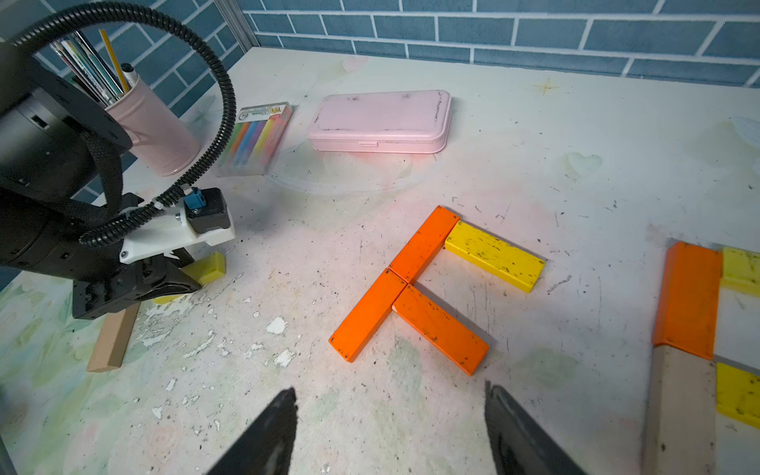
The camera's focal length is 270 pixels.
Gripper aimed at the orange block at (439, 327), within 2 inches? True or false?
False.

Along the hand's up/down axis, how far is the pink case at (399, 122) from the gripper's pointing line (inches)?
2.6 inches up.

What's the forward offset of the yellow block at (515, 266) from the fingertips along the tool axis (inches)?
6.2 inches.

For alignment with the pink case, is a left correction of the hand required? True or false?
False.

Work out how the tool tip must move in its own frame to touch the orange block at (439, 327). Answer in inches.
1.9 inches right, 3.3 inches down, 4.9 inches forward.

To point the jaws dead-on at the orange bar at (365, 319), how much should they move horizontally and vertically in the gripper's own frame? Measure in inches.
0.8 inches left, 3.5 inches down.

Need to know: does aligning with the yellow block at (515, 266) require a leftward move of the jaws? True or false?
False.

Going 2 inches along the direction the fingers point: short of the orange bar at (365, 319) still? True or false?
True.

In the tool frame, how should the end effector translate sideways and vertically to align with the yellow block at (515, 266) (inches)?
4.9 inches right, 1.6 inches down.

